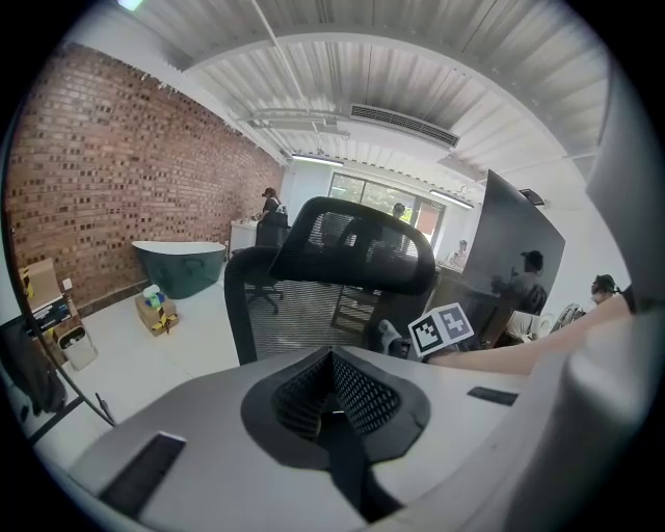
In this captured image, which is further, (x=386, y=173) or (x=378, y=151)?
(x=386, y=173)

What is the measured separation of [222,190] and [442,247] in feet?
16.40

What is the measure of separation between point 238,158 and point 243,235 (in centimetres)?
138.7

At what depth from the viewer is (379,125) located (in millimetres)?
1475

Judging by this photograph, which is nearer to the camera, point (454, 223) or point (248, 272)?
point (248, 272)

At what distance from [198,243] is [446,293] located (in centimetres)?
282.0

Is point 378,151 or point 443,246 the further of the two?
point 443,246

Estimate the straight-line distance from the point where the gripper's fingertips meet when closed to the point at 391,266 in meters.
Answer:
0.22

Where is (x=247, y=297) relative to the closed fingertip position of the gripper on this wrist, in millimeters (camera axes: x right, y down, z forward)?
(-165, 10, 159)

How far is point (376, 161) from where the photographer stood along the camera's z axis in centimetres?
308.8

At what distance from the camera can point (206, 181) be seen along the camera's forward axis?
175.4cm

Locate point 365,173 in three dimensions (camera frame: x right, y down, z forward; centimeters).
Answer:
(83.3, -228.4, 356.8)

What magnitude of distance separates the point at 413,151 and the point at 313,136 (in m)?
1.91

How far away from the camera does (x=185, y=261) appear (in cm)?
129.7

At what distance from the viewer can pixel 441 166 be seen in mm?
2288

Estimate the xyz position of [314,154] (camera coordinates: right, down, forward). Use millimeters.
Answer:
(-444, -2760, 3461)

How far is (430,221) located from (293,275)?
4.53 m

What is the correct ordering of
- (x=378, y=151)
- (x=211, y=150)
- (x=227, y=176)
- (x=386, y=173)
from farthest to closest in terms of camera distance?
(x=386, y=173) > (x=378, y=151) > (x=227, y=176) > (x=211, y=150)

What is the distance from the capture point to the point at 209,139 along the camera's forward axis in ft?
4.87

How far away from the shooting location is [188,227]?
5.605ft

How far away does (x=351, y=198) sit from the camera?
3.93 meters

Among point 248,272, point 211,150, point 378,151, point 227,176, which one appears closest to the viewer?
point 248,272

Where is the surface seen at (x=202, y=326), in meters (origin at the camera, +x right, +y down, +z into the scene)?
(-1.203, 0.585, 1.150)

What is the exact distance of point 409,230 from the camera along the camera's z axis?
0.29 metres

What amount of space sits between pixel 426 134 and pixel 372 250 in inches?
83.47

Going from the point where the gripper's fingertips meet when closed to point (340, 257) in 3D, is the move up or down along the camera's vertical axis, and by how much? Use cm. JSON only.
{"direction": "up", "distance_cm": 6.5}

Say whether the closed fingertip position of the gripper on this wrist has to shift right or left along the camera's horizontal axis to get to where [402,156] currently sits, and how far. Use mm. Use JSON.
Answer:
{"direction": "right", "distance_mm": 1331}
